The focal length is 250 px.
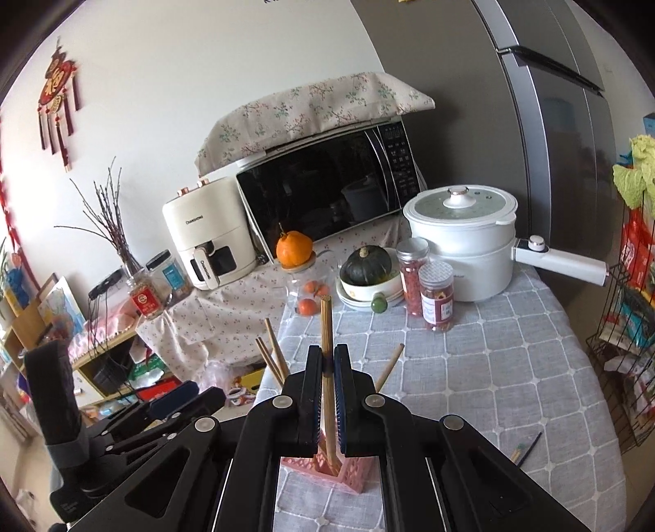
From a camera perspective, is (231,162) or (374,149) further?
(374,149)

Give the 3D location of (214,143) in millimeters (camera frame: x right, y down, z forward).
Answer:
(-249, -312, 439)

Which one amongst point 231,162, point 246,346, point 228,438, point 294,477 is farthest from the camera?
point 246,346

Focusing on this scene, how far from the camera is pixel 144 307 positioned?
64.4 centimetres

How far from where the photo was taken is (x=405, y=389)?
35.8 cm

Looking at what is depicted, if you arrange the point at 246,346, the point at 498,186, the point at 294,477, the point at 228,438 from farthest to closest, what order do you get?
the point at 246,346 → the point at 498,186 → the point at 294,477 → the point at 228,438

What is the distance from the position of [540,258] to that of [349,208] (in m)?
0.47

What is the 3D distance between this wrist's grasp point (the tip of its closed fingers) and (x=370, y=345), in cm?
34.7

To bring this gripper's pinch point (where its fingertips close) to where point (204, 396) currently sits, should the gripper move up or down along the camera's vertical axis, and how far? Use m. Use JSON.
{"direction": "down", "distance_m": 0.054}

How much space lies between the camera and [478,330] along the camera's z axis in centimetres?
39.1

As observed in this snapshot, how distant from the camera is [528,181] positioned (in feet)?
1.38

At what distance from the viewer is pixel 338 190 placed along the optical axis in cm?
60.1

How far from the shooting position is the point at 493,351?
1.128ft

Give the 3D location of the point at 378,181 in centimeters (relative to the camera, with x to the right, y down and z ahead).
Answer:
(12.9, -27.9, 60.7)

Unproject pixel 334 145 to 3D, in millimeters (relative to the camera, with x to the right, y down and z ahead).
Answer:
(12, -344, 538)

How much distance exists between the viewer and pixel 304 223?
0.62 metres

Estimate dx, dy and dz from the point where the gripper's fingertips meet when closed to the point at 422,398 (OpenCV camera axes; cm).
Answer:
(13.9, 12.9, 20.5)

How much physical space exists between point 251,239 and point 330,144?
0.36m

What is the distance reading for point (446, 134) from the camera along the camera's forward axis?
2.018 feet

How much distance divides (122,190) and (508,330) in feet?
4.12

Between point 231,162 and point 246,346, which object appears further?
point 246,346

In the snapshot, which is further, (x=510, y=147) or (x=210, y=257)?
(x=210, y=257)

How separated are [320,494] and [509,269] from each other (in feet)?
1.66

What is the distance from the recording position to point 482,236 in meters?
0.35

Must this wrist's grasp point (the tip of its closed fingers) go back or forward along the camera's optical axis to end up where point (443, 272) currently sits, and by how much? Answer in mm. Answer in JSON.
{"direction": "forward", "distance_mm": 244}

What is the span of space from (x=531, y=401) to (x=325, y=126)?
0.67 metres

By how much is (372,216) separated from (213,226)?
431mm
